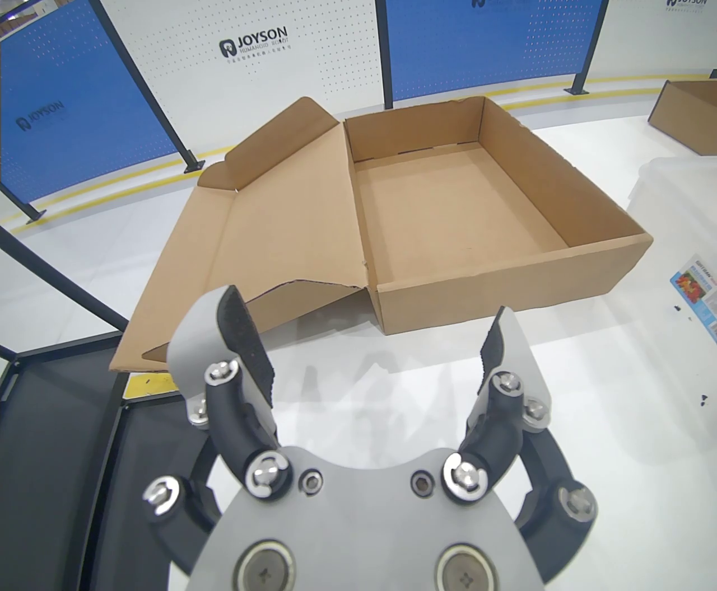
**What's the 3D distance the point at [69, 320] to the point at [76, 200] in centimetres? Roughly is fine.**
~121 cm.

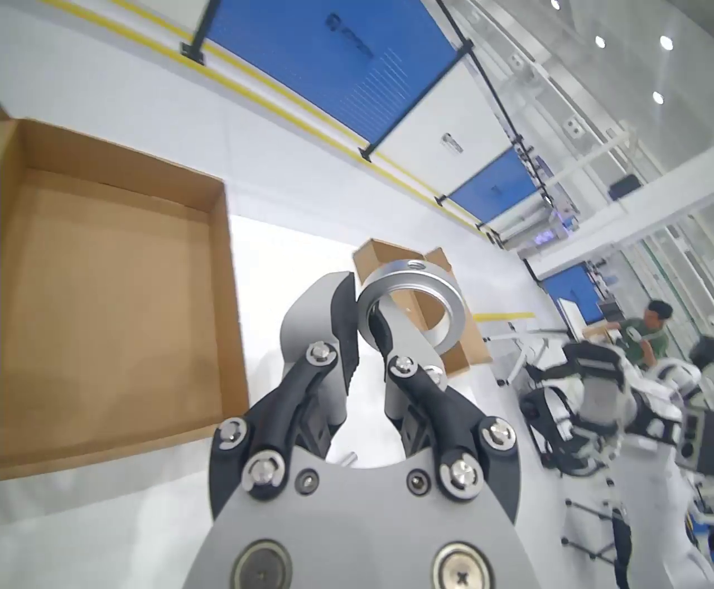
**What's the 3D distance the point at [393, 128] to the point at [366, 5] in centimetres? Roughly is fine.**
~86 cm.

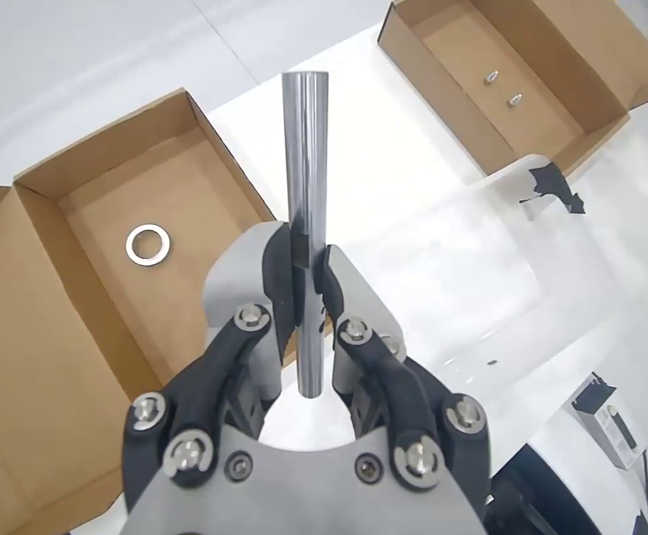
**What's the 3D distance the point at [138, 137] to the point at [600, 214] in centimetres? Roughly is fine.**
~67 cm.

